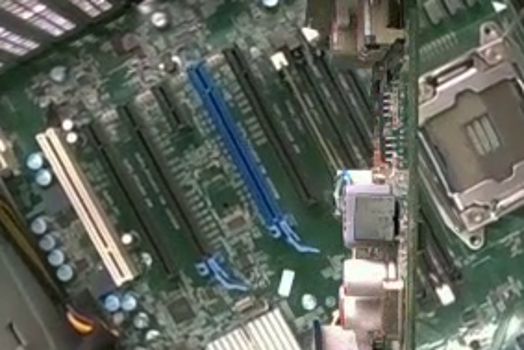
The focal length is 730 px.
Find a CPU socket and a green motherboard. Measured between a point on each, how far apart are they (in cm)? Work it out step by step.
CPU socket: at (489, 147), depth ≈ 38.0 cm
Green motherboard: at (210, 123), depth ≈ 37.6 cm
Difference across the image ≈ 14.6 cm
Depth difference = 38.0 − 37.6 = 0.4 cm
Straight-line distance = √(difference across the image² + depth difference²) = √(14.6² + 0.4²) = 14.6 cm
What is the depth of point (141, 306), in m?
0.38
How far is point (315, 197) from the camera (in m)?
0.38
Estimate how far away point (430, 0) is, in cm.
37.5
